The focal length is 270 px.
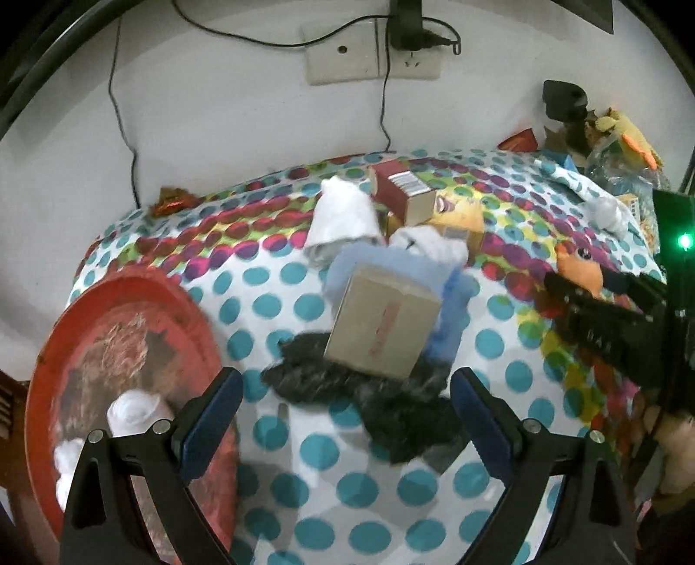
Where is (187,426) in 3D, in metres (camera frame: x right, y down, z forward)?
(-0.049, 0.041, 0.065)

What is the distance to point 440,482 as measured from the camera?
126 millimetres

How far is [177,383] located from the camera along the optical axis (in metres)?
0.17

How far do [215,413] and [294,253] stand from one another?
7.15 inches

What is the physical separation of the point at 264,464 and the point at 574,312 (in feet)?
0.72

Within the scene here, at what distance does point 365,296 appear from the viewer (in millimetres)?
116

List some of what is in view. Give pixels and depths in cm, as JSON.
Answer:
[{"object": "plain cardboard box", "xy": [382, 322], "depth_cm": 11.8}, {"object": "black plastic bag", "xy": [374, 391], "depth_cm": 12.9}]

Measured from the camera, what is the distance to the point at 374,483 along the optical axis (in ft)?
0.43

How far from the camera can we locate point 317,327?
19.6cm

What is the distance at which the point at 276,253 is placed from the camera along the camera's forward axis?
244mm

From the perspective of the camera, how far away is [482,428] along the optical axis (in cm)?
7.5

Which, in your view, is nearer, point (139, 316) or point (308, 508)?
point (308, 508)

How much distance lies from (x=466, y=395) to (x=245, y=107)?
1.174ft

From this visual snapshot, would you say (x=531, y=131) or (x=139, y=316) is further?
(x=531, y=131)

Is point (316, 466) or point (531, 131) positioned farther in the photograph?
point (531, 131)

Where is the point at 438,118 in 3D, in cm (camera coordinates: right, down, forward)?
(13.3, -25.5, 30.9)

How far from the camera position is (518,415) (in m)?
0.14

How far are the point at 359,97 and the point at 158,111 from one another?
0.26 m
